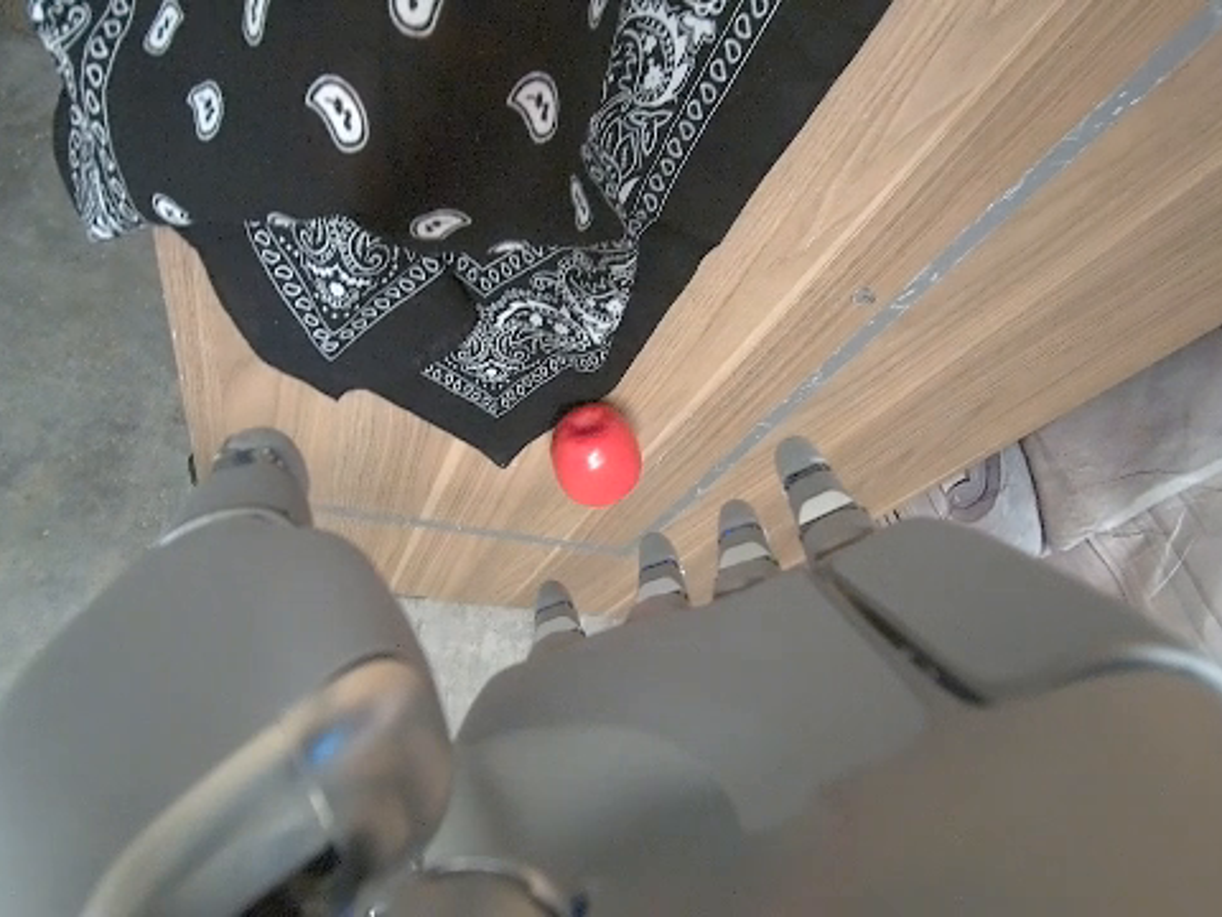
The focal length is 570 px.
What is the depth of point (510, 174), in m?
0.201
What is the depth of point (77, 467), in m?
0.746
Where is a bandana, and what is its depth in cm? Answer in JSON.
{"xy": [451, 177], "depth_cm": 19.4}
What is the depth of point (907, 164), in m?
0.324
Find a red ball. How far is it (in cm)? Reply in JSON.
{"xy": [596, 452], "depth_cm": 45.1}
